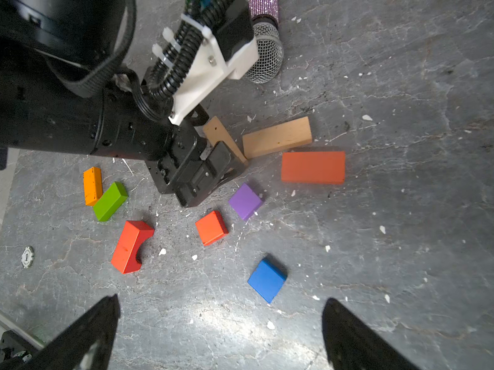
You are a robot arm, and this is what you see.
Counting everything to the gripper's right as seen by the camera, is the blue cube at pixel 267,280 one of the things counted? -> yes
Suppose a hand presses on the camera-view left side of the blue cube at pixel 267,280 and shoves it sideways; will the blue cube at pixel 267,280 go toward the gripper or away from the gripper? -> away from the gripper
